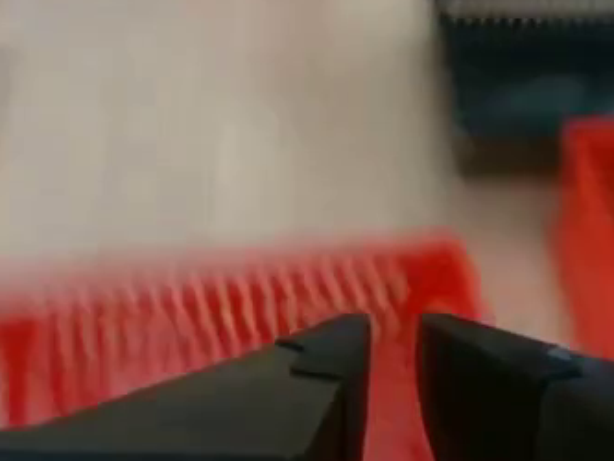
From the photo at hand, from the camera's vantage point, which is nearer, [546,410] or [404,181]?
[546,410]

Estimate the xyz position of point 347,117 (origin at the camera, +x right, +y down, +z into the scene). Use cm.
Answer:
(2.0, -5.4, 28.6)

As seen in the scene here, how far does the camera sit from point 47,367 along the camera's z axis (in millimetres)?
224

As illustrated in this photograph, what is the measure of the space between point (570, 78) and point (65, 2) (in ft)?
0.864

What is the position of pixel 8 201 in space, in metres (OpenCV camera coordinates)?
(-0.127, -0.012, 0.260)

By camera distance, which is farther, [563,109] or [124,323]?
[563,109]

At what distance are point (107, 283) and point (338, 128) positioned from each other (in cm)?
12.4

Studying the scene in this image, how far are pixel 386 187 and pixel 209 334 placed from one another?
0.101 metres

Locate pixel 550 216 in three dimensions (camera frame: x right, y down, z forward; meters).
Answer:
(0.109, -0.006, 0.262)

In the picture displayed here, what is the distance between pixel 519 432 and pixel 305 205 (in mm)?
202

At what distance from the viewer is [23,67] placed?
0.971ft

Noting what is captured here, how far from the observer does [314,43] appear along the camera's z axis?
307 mm

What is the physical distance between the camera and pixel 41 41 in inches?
11.97

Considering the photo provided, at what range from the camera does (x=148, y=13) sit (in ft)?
1.031

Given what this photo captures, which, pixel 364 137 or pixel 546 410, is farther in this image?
pixel 364 137

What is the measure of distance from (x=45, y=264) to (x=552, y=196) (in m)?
0.221

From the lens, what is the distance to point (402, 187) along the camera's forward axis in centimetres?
26.8

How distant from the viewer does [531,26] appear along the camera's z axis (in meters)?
0.310

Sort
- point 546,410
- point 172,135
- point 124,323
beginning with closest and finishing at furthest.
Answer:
point 546,410, point 124,323, point 172,135

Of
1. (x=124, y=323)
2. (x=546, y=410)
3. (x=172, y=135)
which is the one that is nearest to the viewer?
(x=546, y=410)

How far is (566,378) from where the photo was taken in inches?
2.32

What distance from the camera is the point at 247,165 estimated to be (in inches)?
10.70
